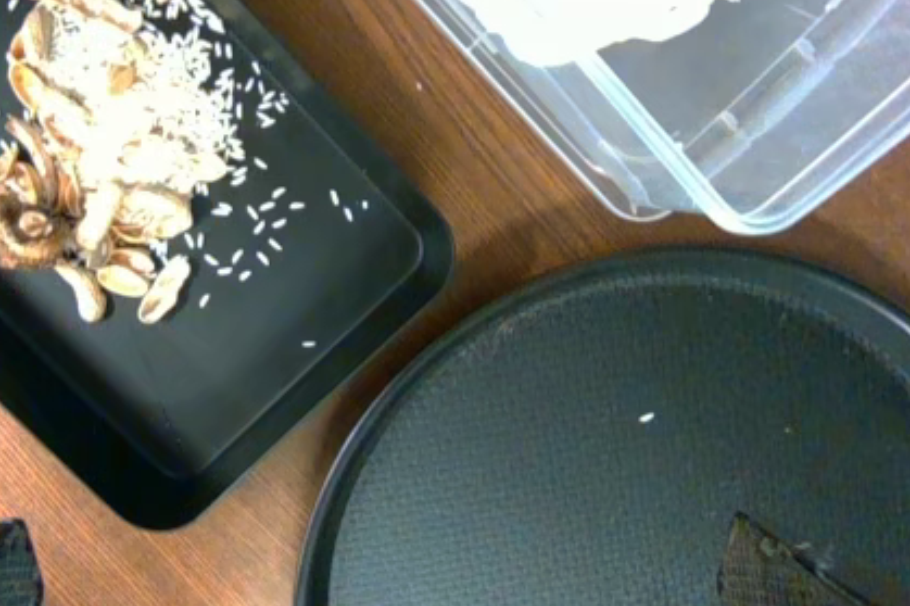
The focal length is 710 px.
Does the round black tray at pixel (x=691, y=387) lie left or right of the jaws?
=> Right, I think.
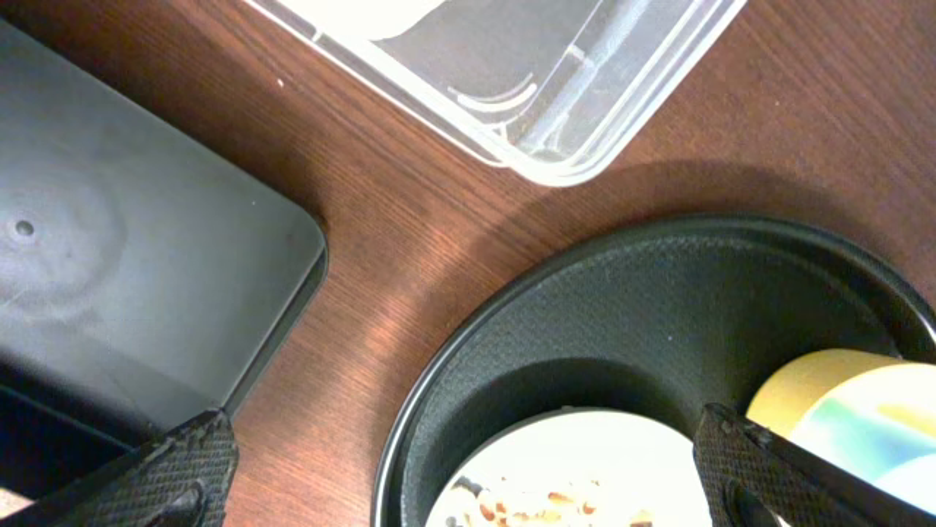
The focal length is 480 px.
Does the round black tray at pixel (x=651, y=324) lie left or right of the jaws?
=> Right, I think.
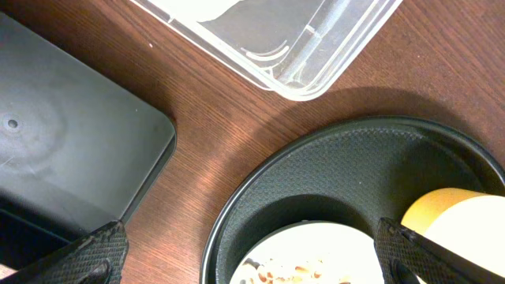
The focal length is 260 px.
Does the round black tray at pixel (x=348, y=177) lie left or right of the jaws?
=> Right, I think.
